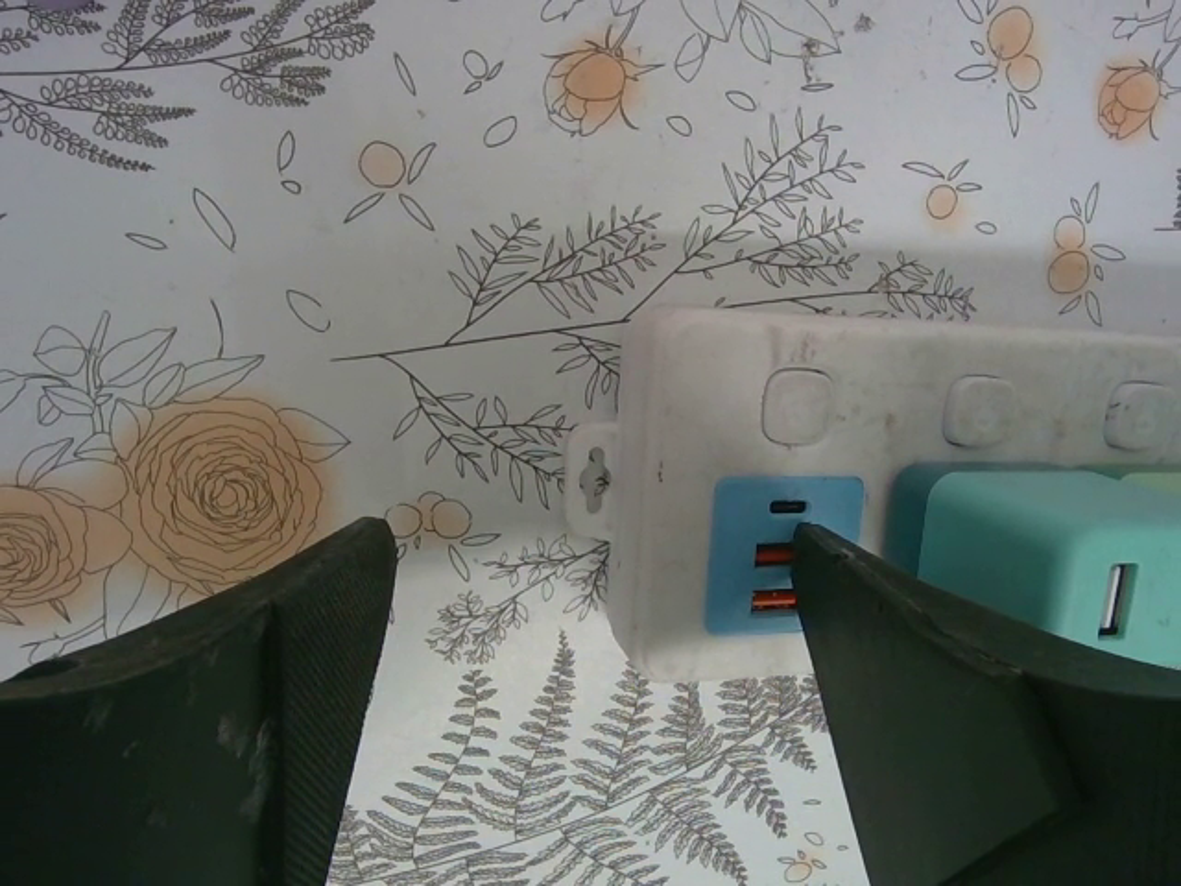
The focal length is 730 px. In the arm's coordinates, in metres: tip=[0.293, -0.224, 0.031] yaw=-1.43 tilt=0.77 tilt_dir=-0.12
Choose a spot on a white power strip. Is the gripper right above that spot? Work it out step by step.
White power strip: at (731, 392)
Spot straight below the gripper: (567, 512)
Gap right in the picture ≈ 0.026 m
Gap up in the picture ≈ 0.030 m
Picture right, in the arm's axes = (cos(yaw), sin(yaw)) = (cos(-1.43), sin(-1.43)) = (0.140, -0.990)
Picture up, in the arm's axes = (-sin(yaw), cos(yaw)) = (0.990, 0.140)
Move = gap right × picture right + gap up × picture up = 0.026 × (0.140, -0.990) + 0.030 × (0.990, 0.140) = (0.033, -0.022) m
Goal = tip + move = (0.293, -0.224) + (0.033, -0.022) = (0.326, -0.246) m
Length of the move = √(0.033² + (-0.022)²) = 0.040 m
Lined up (within 0.02 m)? 0.040 ≥ 0.02, so no
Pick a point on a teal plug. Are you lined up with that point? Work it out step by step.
Teal plug: at (1073, 552)
Spot straight below the gripper: (567, 512)
Gap right in the picture ≈ 0.065 m
Gap up in the picture ≈ 0.007 m, after correcting for the viewing angle (in raw pixels, the point is below the landing spot)
Picture right, in the arm's axes = (cos(yaw), sin(yaw)) = (cos(-1.43), sin(-1.43)) = (0.140, -0.990)
Picture up, in the arm's axes = (-sin(yaw), cos(yaw)) = (0.990, 0.140)
Move = gap right × picture right + gap up × picture up = 0.065 × (0.140, -0.990) + 0.007 × (0.990, 0.140) = (0.016, -0.063) m
Goal = tip + move = (0.293, -0.224) + (0.016, -0.063) = (0.309, -0.287) m
Length of the move = √(0.016² + (-0.063)²) = 0.065 m
Lined up (within 0.02 m)? 0.065 ≥ 0.02, so no
